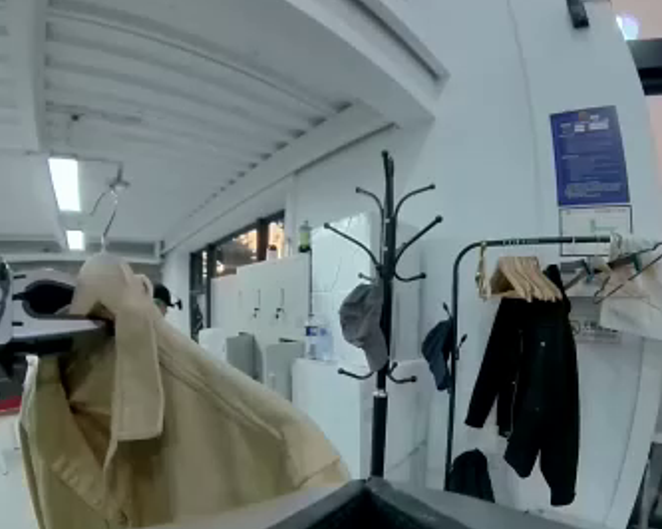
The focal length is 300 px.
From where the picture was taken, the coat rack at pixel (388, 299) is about 917 mm away.
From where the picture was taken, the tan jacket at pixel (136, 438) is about 180 mm away.
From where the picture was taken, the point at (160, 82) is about 1666 mm away.
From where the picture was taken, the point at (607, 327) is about 832 mm away.
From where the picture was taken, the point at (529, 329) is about 910 mm away.
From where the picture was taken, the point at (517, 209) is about 1224 mm away.
